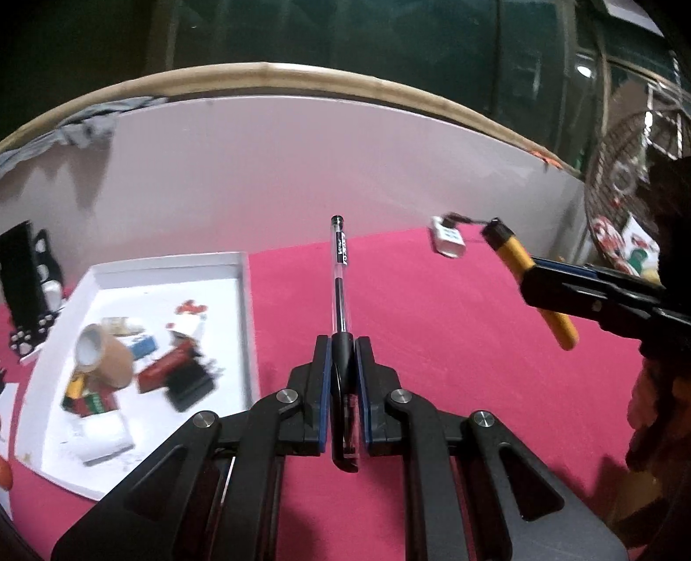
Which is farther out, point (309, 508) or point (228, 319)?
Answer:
point (228, 319)
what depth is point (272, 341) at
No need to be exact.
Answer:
roughly 11 in
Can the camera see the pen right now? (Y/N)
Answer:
Y
